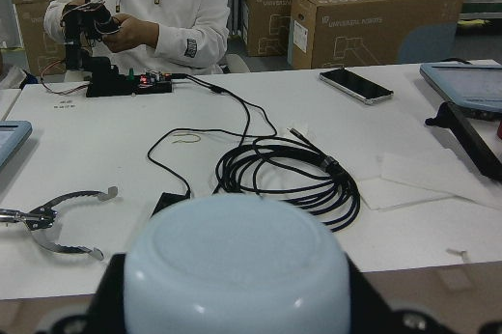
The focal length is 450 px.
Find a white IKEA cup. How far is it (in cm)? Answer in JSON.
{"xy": [241, 268], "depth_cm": 10.3}
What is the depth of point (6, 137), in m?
0.83
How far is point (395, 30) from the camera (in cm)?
259.4
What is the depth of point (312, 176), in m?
0.73
